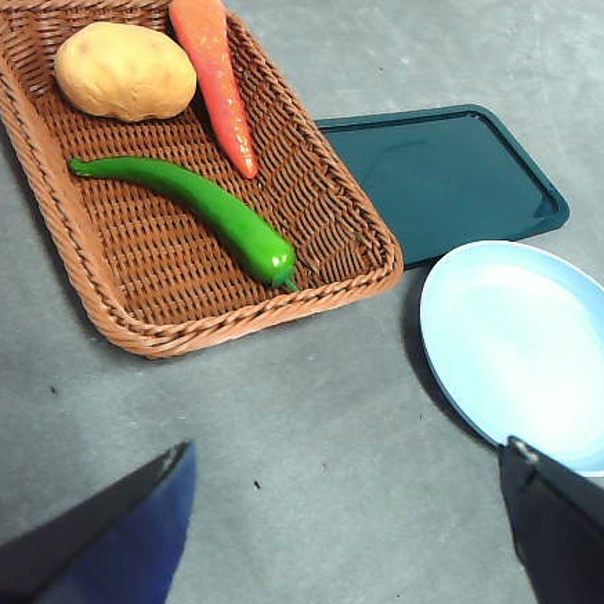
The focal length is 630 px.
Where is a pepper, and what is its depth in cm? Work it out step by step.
Position in the image: (221, 210)
Edges: (109, 158), (295, 266)
Apparent size = √((295 - 109)² + (266 - 158)²) = 215 px
Real size ≈ 14.5 cm
Distance from the camera = focal length × real size / apparent size = 630 × 14.5 / 215 = 42.5 cm
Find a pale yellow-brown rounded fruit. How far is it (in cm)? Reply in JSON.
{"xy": [126, 71], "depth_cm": 41.8}
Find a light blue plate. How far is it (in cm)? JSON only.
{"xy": [541, 357], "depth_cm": 48.2}
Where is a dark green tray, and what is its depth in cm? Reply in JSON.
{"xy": [444, 178], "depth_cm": 56.5}
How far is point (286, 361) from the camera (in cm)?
40.7
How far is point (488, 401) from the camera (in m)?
0.439
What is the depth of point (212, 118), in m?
0.458
